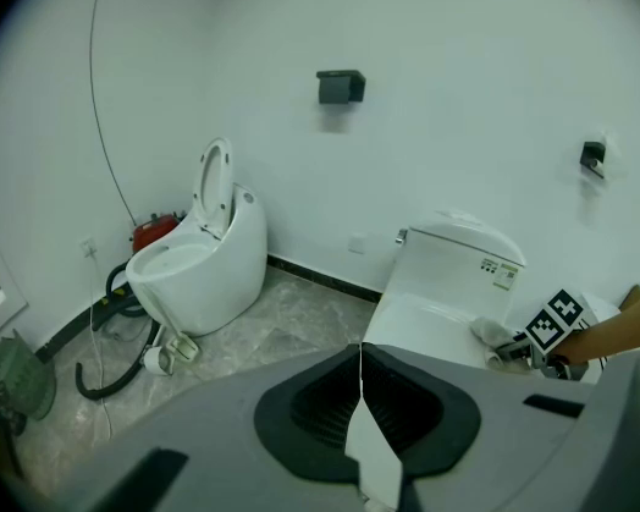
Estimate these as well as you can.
For this image, determine the depth of the spot at pixel <204, 169>. Answer in mm.
around 779 millimetres
distance from the spot at pixel <340, 108> to the spot at pixel <241, 234>? Answer in mm.
around 672 millimetres
Please tell me whether the spot at pixel <340, 108> or the spot at pixel <417, 241> is farther from the camera.
the spot at pixel <340, 108>
Which of the spot at pixel <486, 191> and the spot at pixel <276, 110> is at the greater distance from the camera?
the spot at pixel <276, 110>
How far from the camera would you say the spot at pixel <307, 345> is? Answer in mm.
around 816 millimetres
Estimate how far from the lens the spot at pixel <241, 234> is. Answer in mm.
around 745 millimetres
